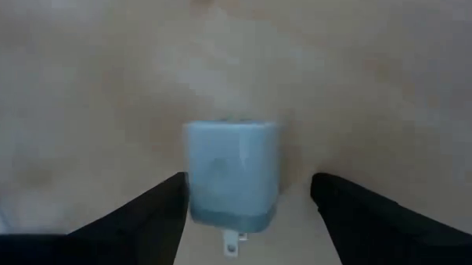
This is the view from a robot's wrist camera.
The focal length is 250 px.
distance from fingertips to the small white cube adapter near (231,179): 2 cm
